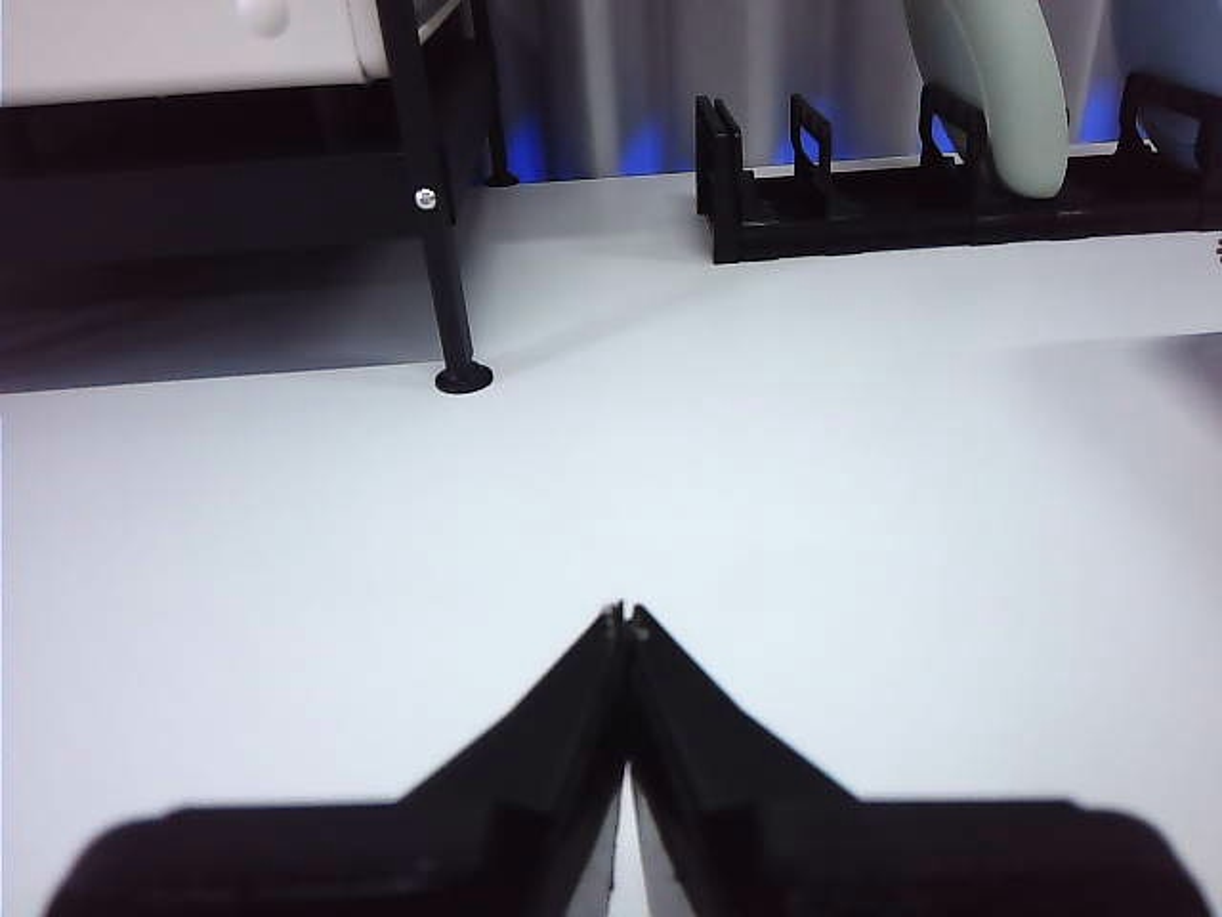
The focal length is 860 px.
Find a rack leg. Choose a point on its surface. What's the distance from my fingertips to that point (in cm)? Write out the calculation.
Where the fingertips would meet: at (625, 635), depth ≈ 13.3 cm
Rack leg: at (464, 377), depth ≈ 43.5 cm
Forward = object depth - fingertip depth = 43.5 - 13.3 = 30.2 cm
Right of the fingertips ≈ -8.1 cm
Down from the fingertips ≈ -6.9 cm
Straight-line distance = √(forward² + right² + down²) = √(30.2² + (-8.1)² + (-6.9)²) = 32.0 cm
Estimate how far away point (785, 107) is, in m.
0.72
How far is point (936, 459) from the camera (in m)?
0.35
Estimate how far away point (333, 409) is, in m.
0.42
